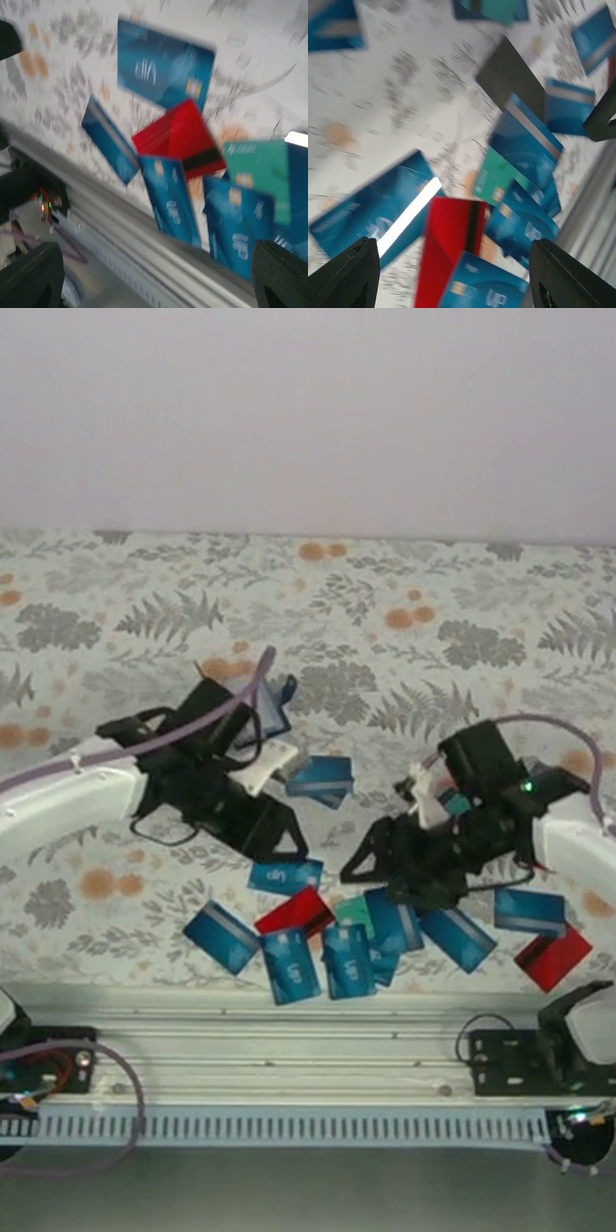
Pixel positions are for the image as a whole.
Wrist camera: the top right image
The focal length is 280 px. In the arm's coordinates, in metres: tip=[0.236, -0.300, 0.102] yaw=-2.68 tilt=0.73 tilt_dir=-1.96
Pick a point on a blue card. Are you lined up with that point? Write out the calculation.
Blue card: pixel (376, 209)
Where the gripper would land if it went straight down: (372, 210)
Error right in the picture ~ 0.004 m
Error up in the picture ~ 0.000 m
Picture right, in the arm's axes = (cos(yaw), sin(yaw)) = (cos(-2.68), sin(-2.68)) = (-0.895, -0.445)
Picture up, in the arm's axes = (-sin(yaw), cos(yaw)) = (0.445, -0.895)
Move = error right * picture right + error up * picture up = 0.004 * (-0.895, -0.445) + 0.000 * (0.445, -0.895) = (-0.004, -0.002) m
Target = tip + move = (0.236, -0.300) + (-0.004, -0.002) = (0.232, -0.302) m
Length of the move = sqrt((-0.004)**2 + (-0.002)**2) = 0.004 m
Lined up (within 0.02 m)? 0.004 < 0.02, so yes
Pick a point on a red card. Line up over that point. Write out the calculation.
Red card: pixel (450, 237)
Where the gripper would land if it went straight down: (372, 210)
Error right in the picture ~ 0.060 m
Error up in the picture ~ -0.026 m
Picture right, in the arm's axes = (cos(yaw), sin(yaw)) = (cos(-2.68), sin(-2.68)) = (-0.895, -0.445)
Picture up, in the arm's axes = (-sin(yaw), cos(yaw)) = (0.445, -0.895)
Move = error right * picture right + error up * picture up = 0.060 * (-0.895, -0.445) + (-0.026) * (0.445, -0.895) = (-0.065, -0.003) m
Target = tip + move = (0.236, -0.300) + (-0.065, -0.003) = (0.171, -0.303) m
Length of the move = sqrt((-0.065)**2 + (-0.003)**2) = 0.065 m
Already lined up (within 0.02 m)? 0.065 >= 0.02, so no
